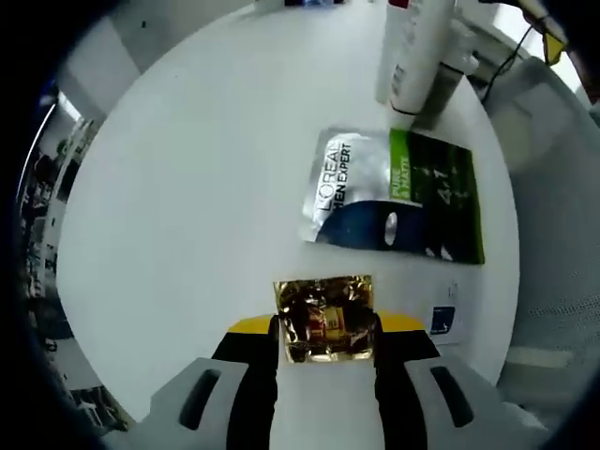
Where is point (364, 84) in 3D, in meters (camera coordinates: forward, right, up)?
(0.186, 0.054, 0.175)

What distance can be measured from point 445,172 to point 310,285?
0.495ft

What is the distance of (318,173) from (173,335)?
0.643ft

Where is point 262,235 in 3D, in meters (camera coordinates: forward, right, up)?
(0.146, -0.043, -0.004)

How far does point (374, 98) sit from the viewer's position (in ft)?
0.586

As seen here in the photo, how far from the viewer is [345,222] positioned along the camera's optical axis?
0.142m

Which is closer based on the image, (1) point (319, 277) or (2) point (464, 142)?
(1) point (319, 277)

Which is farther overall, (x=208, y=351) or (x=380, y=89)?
(x=380, y=89)

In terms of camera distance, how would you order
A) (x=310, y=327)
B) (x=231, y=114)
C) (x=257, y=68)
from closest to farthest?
1. (x=310, y=327)
2. (x=231, y=114)
3. (x=257, y=68)

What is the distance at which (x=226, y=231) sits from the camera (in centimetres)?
14.9

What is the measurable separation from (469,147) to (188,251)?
0.300 m

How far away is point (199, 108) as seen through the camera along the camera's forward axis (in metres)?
0.199

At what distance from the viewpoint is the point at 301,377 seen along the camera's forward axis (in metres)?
0.117

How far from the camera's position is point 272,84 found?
0.643ft

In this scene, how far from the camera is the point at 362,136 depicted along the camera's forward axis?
0.533ft

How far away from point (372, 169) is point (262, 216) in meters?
0.095

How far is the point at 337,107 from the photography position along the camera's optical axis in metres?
0.176

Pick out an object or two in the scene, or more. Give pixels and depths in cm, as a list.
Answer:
- flat sachet [394, 199]: 14.3 cm
- worktop [197, 187]: 16.2 cm
